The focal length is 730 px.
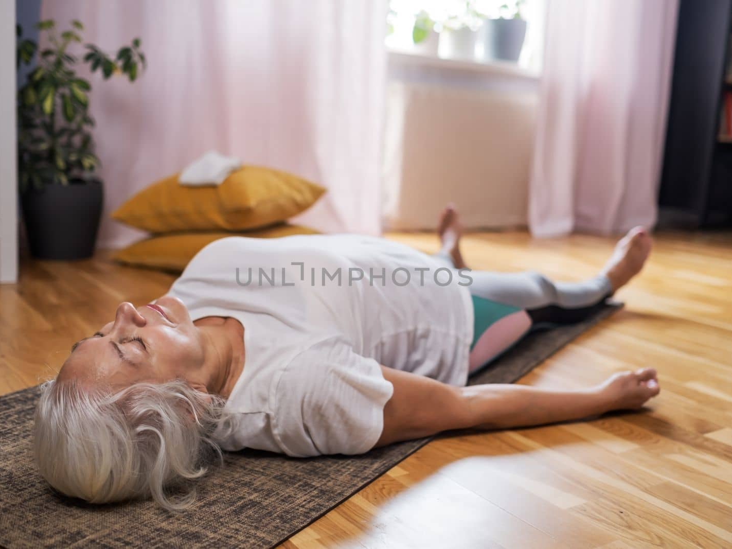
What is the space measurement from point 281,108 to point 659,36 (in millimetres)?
2189

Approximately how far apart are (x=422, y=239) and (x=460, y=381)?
6.38ft

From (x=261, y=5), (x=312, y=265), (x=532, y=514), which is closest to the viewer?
(x=532, y=514)

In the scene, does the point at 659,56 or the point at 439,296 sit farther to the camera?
the point at 659,56

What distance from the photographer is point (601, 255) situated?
10.2 feet

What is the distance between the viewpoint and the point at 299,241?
52.8 inches

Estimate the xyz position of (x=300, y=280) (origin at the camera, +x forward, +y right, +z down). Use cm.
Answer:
(118, -11, 1)

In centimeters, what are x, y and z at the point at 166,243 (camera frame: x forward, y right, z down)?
(236, -65, -10)

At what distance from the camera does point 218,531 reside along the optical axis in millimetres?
879

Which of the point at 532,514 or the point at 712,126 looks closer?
the point at 532,514

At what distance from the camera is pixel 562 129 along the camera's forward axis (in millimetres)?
3709

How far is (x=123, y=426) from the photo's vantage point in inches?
33.9

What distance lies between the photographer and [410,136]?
3.38 metres

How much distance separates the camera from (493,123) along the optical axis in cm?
367

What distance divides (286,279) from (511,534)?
522mm

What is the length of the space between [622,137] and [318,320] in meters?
3.20

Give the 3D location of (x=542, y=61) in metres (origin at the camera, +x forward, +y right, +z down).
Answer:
(3.57, 0.86, -1.04)

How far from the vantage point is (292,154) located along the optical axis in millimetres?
2979

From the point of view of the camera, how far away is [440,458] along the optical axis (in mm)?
1127

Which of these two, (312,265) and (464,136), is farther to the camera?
(464,136)

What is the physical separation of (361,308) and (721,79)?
3384 millimetres

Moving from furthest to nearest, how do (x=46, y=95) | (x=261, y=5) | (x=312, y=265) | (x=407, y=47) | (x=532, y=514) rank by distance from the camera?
(x=407, y=47) > (x=261, y=5) > (x=46, y=95) > (x=312, y=265) > (x=532, y=514)

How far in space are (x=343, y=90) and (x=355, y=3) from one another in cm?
35
